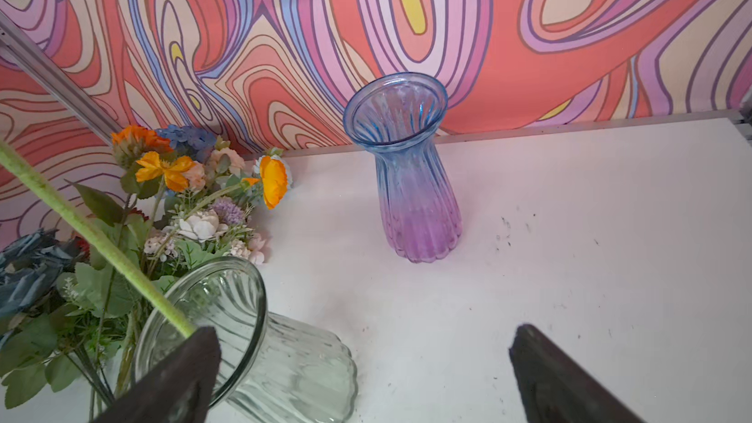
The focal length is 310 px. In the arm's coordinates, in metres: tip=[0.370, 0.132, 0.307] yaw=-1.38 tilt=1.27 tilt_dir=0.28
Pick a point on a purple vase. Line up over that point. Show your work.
Purple vase: pixel (393, 116)
Spot straight below the gripper: below the picture
Gap right in the picture ≈ 0.007 m
Gap up in the picture ≈ 0.237 m
Picture right, in the arm's axes = (cos(yaw), sin(yaw)) = (cos(-1.38), sin(-1.38)) = (0.190, -0.982)
Picture up, in the arm's axes = (-sin(yaw), cos(yaw)) = (0.982, 0.190)
Move = gap right × picture right + gap up × picture up = 0.007 × (0.190, -0.982) + 0.237 × (0.982, 0.190) = (0.234, 0.038) m
Goal = tip + move = (0.370, 0.132) + (0.234, 0.038) = (0.604, 0.170) m
Distance to move = √(0.234² + 0.038²) = 0.237 m
Lined up before the move (within 0.02 m)? 0.237 ≥ 0.02, so no
